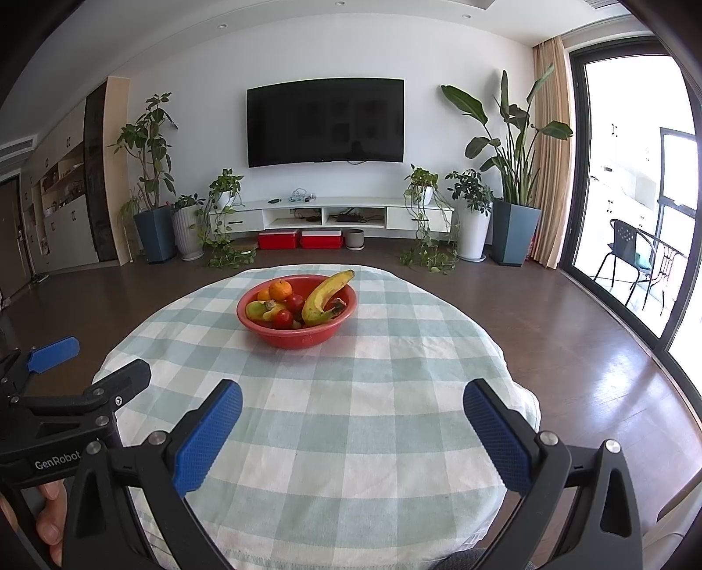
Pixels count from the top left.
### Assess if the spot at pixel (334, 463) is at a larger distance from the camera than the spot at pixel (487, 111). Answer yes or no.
no

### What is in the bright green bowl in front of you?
The bowl is red rather than green, and it holds fruit including a banana.

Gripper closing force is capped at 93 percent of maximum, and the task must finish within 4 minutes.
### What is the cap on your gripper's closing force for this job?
93 percent of maximum

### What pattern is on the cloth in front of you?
The cloth has a pale green and white checked pattern.

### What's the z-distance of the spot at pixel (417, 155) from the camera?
approximately 6.6ft

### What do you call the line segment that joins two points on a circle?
A line segment joining two points on a circle is called a chord.

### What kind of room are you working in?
It looks like a living room, with a wall-mounted TV, a low white cabinet and potted plants.

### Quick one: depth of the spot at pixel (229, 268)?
approximately 6.5ft

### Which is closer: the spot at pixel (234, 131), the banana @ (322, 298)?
the banana @ (322, 298)

